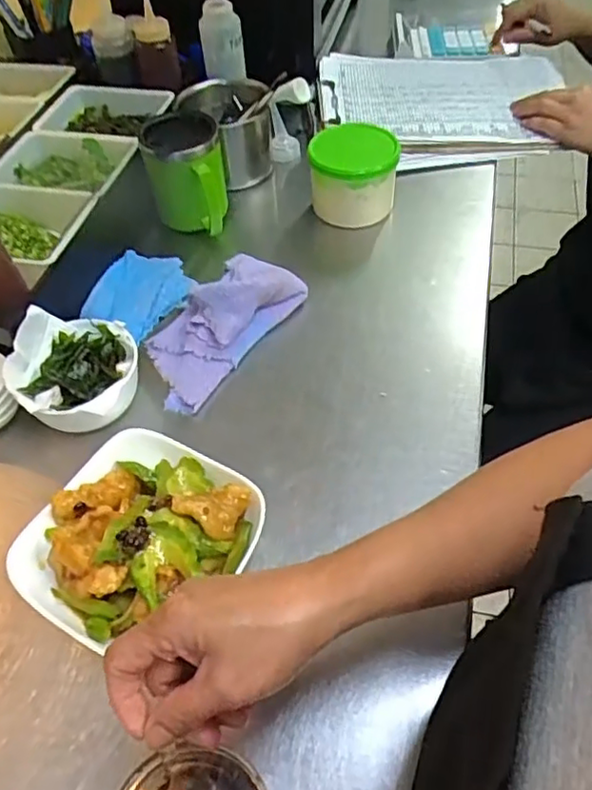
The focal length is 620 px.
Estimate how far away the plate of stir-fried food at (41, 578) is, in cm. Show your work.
Endpoints: (218, 462), (59, 629)
Physical size ~ 16.5 cm
Size in the image = sqrt((218 - 59)**2 + (629 - 462)**2) = 231 px
Depth = focal length * physical size / size in the image = 620 * 16.5 / 231 = 44.3 cm
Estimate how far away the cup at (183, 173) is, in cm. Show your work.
Endpoints: (173, 111), (190, 233)
Physical size ~ 13.6 cm
Size in the image = sqrt((190 - 173)**2 + (233 - 111)**2) = 123 px
Depth = focal length * physical size / size in the image = 620 * 13.6 / 123 = 68.6 cm
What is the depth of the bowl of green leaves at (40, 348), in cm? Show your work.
Endpoints: (2, 370), (138, 369)
Physical size ~ 11.8 cm
Size in the image = sqrt((138 - 2)**2 + (370 - 369)**2) = 136 px
Depth = focal length * physical size / size in the image = 620 * 11.8 / 136 = 53.8 cm
